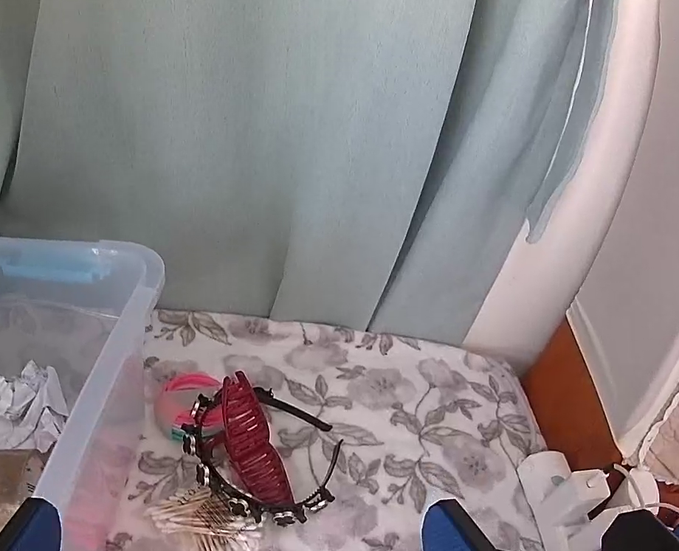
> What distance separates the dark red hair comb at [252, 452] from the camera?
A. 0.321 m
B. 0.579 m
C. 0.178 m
A
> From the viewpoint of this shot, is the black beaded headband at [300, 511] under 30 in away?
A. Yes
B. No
A
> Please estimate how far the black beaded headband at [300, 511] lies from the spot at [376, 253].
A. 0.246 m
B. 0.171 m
A
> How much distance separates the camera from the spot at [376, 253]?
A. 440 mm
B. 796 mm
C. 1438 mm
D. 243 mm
A
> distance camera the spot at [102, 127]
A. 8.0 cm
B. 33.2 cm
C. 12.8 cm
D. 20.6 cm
B
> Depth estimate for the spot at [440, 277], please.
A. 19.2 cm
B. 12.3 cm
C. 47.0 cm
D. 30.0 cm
C
